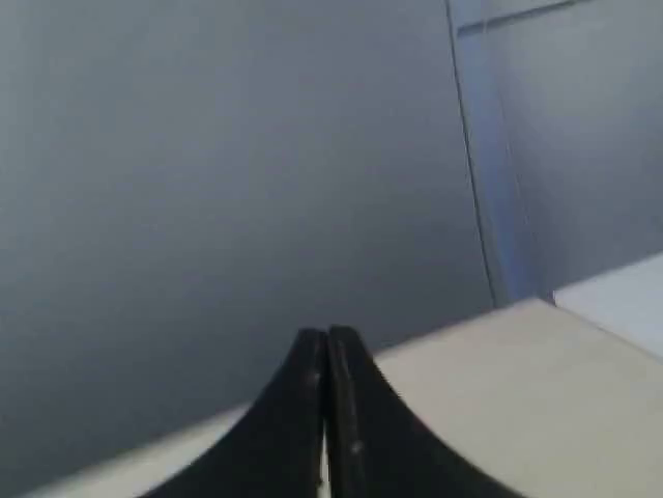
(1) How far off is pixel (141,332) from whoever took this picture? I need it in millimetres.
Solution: 876
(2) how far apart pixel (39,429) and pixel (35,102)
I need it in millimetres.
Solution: 553
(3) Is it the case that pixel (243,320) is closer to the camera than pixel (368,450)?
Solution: nope
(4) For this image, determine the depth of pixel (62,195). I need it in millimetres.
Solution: 813
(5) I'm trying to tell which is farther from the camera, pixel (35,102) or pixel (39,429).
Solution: pixel (39,429)
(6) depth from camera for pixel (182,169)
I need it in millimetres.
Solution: 829
